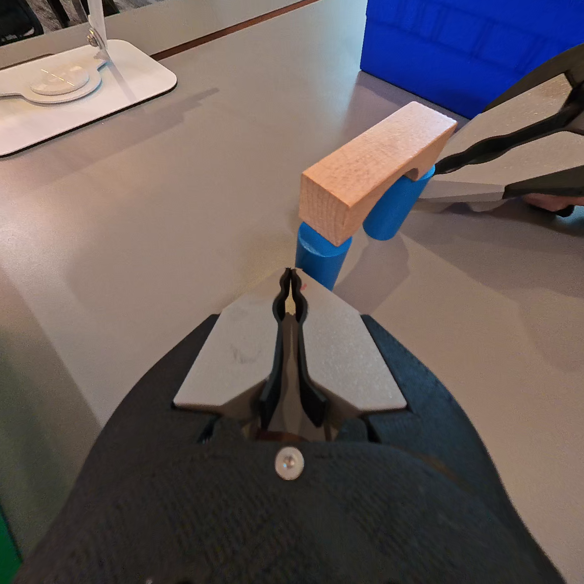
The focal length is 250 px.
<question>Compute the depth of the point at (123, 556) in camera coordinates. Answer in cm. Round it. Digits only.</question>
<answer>4</answer>
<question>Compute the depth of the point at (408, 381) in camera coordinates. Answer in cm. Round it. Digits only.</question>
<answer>7</answer>
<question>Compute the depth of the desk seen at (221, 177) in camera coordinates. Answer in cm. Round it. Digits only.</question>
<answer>24</answer>
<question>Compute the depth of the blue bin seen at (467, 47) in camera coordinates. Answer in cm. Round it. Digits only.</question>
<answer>25</answer>
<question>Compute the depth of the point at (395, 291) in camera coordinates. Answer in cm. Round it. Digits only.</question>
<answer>19</answer>
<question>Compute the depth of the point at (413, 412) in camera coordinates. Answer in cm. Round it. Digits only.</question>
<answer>6</answer>
